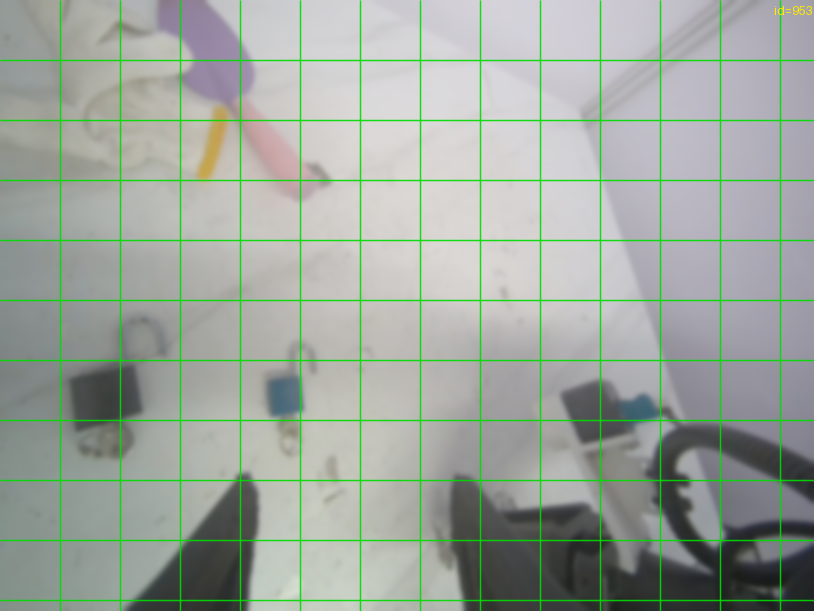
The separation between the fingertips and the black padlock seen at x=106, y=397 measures 0.180 m.
